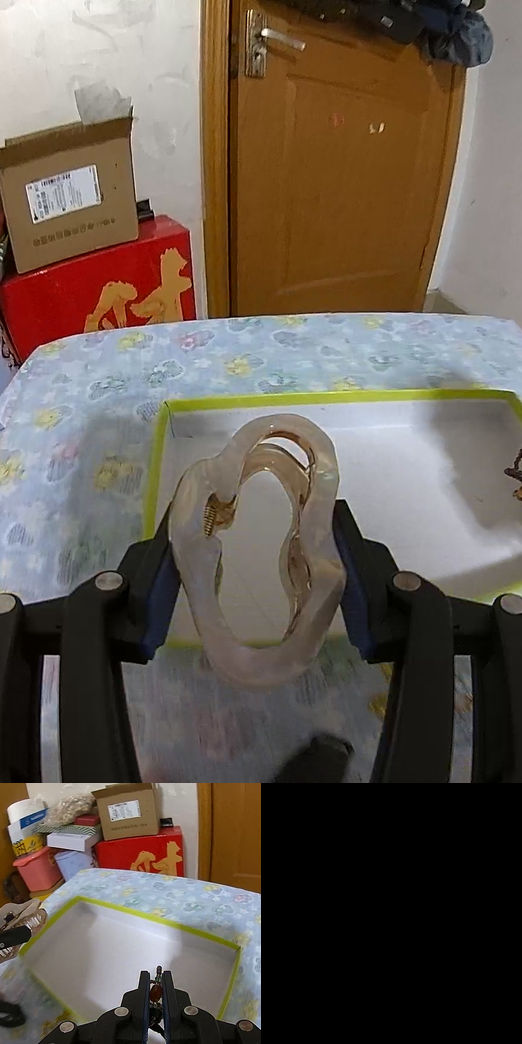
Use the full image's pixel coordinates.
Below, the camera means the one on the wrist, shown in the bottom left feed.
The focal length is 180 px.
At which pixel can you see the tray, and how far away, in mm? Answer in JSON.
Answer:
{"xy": [231, 983], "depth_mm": 140}

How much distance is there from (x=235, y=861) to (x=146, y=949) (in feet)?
2.74

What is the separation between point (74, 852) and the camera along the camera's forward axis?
717 mm

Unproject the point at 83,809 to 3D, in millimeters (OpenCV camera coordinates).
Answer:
(-211, -436, 633)

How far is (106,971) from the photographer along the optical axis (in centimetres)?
21.7

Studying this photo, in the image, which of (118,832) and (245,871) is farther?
(245,871)

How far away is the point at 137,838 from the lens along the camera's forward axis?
71.3cm

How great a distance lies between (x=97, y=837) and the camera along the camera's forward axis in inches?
29.29

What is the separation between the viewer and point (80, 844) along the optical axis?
683mm

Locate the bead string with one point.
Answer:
(156, 991)

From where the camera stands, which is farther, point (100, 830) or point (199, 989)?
point (100, 830)

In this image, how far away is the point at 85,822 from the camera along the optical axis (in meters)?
0.68

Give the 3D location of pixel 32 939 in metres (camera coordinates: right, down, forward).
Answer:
(-0.163, 0.038, 0.256)

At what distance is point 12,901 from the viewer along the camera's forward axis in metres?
0.79

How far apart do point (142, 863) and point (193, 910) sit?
0.57 meters

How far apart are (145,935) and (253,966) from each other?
0.15 meters

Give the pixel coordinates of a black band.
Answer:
[4,1012]

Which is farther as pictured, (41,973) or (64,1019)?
(41,973)

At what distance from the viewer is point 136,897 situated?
32.9 cm

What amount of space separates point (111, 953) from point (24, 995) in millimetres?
153
